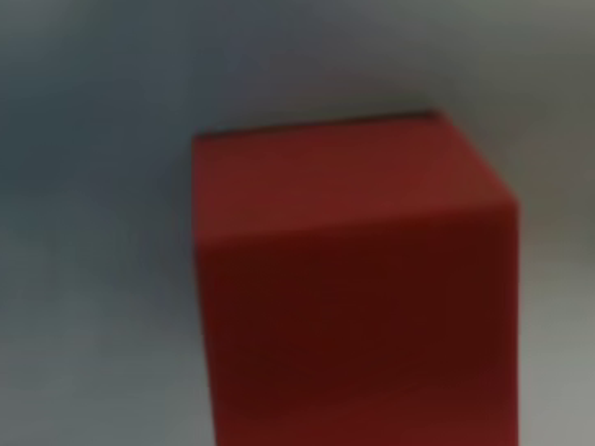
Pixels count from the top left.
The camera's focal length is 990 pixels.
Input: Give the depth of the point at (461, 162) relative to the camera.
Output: Around 127mm
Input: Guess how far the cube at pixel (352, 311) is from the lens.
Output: Around 117mm
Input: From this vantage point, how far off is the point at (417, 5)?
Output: Around 134mm
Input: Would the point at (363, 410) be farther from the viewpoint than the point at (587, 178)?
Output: No
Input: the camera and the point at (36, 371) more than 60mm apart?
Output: Yes
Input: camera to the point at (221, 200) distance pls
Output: Around 121mm
